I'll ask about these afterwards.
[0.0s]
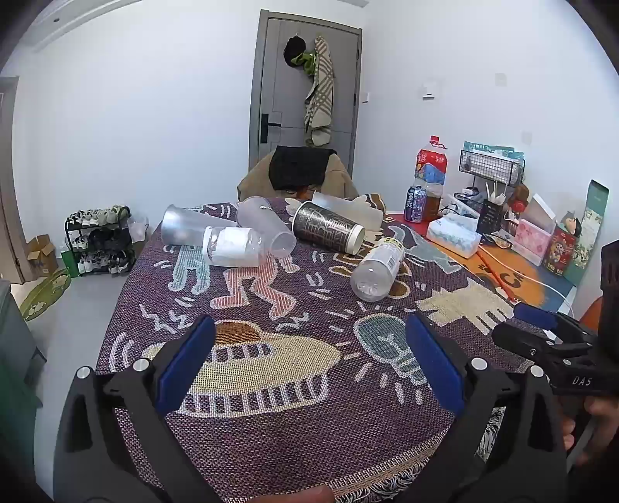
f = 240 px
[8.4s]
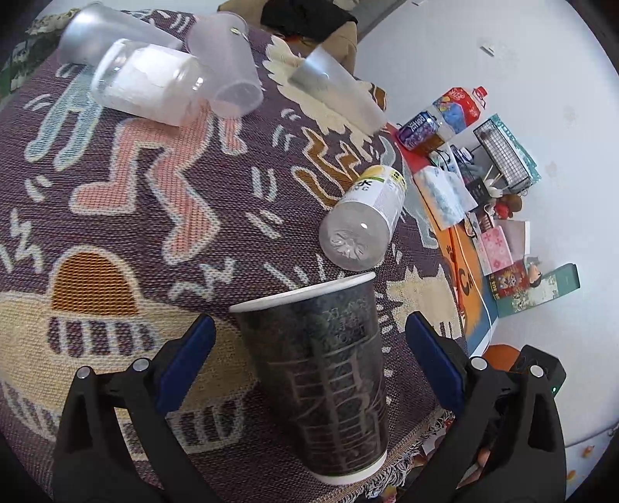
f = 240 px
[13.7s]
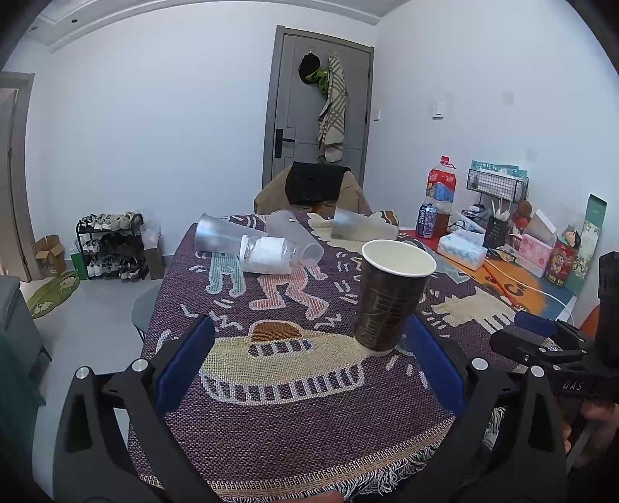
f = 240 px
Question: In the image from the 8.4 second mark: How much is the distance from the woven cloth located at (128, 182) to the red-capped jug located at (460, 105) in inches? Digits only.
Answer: 27.4

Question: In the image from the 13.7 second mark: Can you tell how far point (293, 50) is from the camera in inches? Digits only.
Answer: 56.4

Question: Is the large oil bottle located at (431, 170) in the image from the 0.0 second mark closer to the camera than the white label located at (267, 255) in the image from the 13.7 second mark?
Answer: no

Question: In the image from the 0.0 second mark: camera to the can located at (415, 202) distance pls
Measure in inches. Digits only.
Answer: 27.3

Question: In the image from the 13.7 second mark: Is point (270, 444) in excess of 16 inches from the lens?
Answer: no

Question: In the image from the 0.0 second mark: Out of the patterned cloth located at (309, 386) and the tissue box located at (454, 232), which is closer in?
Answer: patterned cloth

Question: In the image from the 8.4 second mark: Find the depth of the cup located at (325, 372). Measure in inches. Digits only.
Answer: 3.7

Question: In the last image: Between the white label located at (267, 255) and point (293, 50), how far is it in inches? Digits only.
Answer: 75.5

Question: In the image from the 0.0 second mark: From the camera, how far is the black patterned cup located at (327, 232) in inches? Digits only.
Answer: 18.6

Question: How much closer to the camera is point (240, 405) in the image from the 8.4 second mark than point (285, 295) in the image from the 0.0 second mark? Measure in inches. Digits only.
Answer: 8.7

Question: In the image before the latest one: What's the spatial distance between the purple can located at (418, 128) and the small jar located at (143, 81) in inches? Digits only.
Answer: 22.6

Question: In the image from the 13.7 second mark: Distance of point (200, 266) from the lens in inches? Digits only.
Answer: 17.2

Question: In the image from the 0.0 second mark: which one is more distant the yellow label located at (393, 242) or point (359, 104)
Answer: point (359, 104)

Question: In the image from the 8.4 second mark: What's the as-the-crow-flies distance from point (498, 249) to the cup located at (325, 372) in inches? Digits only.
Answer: 30.2

